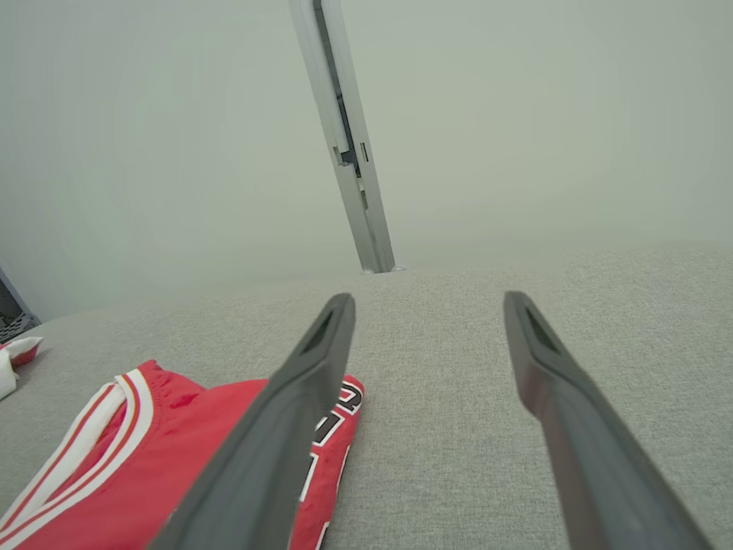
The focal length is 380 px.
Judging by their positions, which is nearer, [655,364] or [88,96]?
[655,364]

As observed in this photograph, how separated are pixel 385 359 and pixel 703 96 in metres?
0.69

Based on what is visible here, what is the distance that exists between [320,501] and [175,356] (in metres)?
0.27

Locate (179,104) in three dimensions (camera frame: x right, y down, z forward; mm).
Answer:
(-351, -323, 746)

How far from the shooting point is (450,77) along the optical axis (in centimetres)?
62.0

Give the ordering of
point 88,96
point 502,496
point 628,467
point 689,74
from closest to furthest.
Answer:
point 628,467 → point 502,496 → point 689,74 → point 88,96

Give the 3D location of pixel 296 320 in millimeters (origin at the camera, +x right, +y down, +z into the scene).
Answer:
(-74, 49, 418)

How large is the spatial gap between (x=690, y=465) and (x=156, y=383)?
0.36 meters

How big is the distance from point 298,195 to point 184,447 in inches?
23.70

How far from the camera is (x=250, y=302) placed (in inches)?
19.43

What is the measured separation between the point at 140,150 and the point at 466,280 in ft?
2.42

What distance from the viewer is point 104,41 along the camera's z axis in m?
0.72

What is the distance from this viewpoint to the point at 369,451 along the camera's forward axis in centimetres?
24.7

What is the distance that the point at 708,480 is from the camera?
0.573 ft

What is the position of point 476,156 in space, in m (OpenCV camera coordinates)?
(0.201, -0.218, 0.672)

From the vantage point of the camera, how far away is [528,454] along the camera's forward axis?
0.22m

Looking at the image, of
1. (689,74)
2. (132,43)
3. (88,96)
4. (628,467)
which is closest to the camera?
(628,467)

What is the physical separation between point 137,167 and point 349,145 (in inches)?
17.78

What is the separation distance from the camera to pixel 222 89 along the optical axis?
0.72 metres

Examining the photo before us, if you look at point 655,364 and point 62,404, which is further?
point 62,404

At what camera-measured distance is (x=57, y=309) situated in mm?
1080

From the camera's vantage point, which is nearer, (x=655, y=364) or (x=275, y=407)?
(x=275, y=407)

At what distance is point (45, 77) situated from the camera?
0.78 meters
